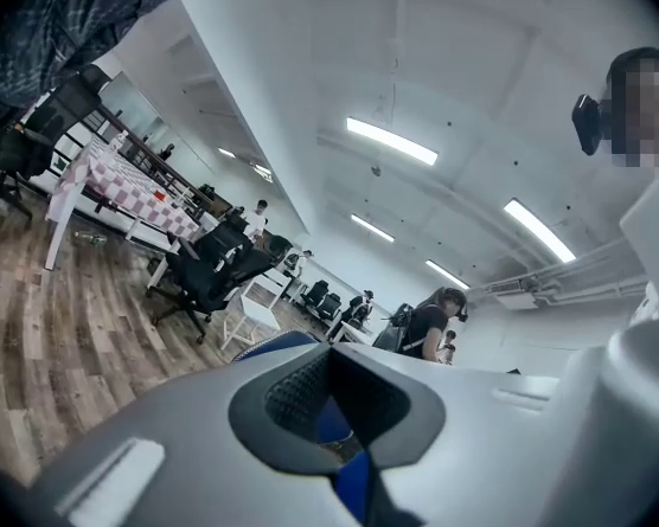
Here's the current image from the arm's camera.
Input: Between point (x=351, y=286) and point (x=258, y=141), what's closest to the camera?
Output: Point (x=258, y=141)
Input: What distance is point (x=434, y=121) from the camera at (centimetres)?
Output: Around 187cm
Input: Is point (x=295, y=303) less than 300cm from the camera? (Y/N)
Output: N
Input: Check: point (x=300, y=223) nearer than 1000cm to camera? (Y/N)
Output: Y
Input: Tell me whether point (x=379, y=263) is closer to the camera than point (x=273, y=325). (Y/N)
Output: N
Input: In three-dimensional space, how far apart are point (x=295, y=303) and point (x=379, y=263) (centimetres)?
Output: Around 287cm
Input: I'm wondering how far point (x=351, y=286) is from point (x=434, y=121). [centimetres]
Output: Around 449cm
